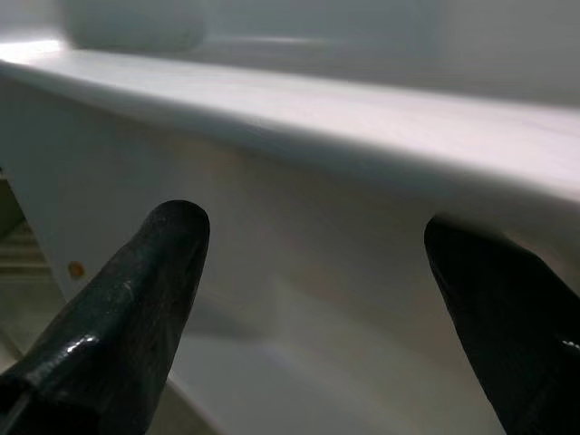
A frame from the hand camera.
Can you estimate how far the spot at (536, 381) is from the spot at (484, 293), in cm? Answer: 1.7 cm
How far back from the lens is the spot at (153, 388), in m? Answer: 0.069 m
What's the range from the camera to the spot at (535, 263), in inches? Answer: 2.8 in
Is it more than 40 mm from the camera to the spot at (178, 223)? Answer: Yes
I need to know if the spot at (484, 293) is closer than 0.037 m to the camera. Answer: No
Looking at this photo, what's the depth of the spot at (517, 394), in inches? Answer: 2.5 in
